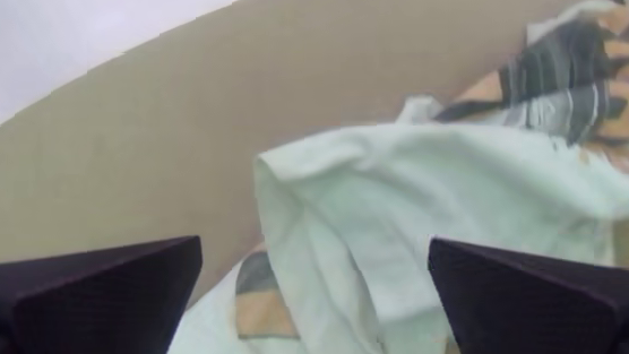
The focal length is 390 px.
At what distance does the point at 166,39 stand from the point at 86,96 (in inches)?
3.22

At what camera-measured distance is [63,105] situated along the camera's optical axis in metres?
0.266

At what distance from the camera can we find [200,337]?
8.74 inches

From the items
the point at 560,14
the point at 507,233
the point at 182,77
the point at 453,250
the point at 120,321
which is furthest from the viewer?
the point at 560,14

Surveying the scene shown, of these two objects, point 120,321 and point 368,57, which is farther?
point 368,57

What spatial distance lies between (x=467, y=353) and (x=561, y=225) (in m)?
0.159

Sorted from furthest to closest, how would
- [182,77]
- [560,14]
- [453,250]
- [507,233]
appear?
[560,14] → [182,77] → [507,233] → [453,250]

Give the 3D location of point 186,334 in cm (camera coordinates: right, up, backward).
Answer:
(-8.1, -10.1, -22.4)

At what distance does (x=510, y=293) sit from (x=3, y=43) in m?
0.456

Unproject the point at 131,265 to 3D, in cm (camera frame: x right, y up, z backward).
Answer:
(-3.7, -1.9, -7.3)

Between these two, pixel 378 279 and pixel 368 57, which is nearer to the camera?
pixel 378 279

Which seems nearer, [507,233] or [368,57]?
[507,233]

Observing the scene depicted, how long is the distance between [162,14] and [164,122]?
206 millimetres

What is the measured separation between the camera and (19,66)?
13.06 inches

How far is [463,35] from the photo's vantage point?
32.1cm

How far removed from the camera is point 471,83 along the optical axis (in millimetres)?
307

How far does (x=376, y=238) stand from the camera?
193 mm

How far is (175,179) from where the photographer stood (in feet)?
0.853

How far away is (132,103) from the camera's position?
0.272 metres

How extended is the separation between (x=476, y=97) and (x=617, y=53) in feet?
0.526

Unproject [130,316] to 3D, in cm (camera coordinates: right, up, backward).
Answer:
(-3.8, -2.9, -7.1)

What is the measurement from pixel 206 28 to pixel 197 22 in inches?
0.46

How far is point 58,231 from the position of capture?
0.785ft
